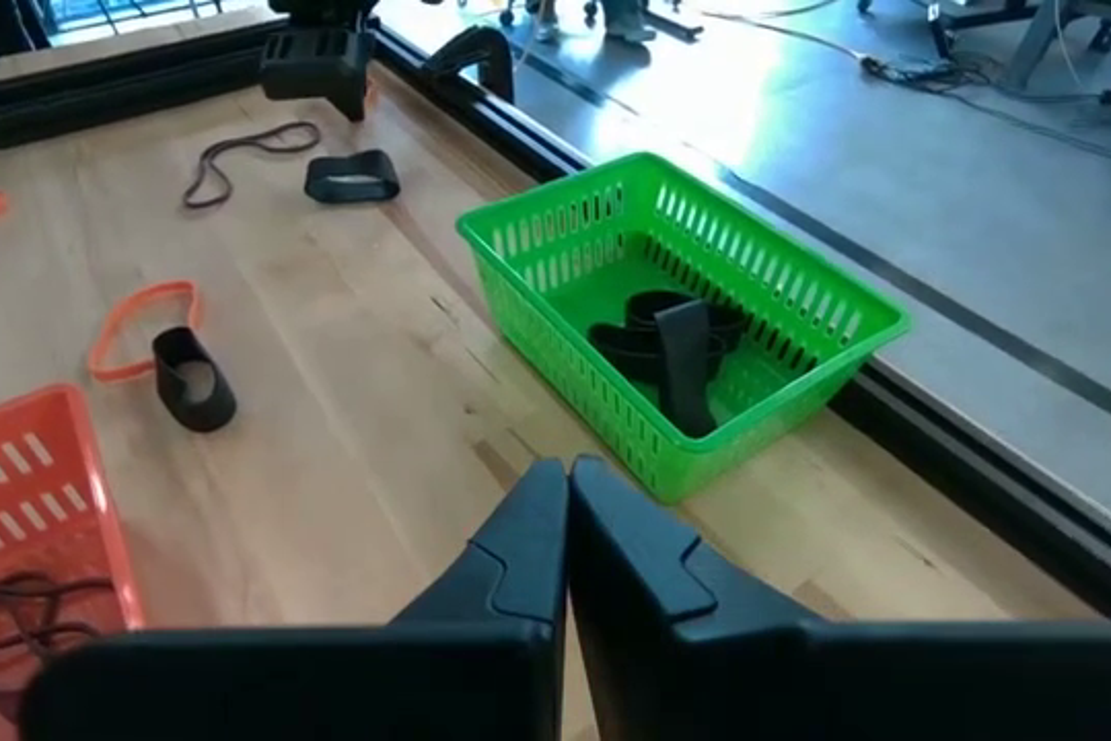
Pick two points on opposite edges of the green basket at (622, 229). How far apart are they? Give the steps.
Real size ~ 11.4 cm
Edge pixels: (558, 389), (748, 213)
Size in pixels = sqrt((748 - 558)**2 + (389 - 213)**2) = 259 px
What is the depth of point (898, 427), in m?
0.26
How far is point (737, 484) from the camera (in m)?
0.26
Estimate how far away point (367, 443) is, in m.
0.28
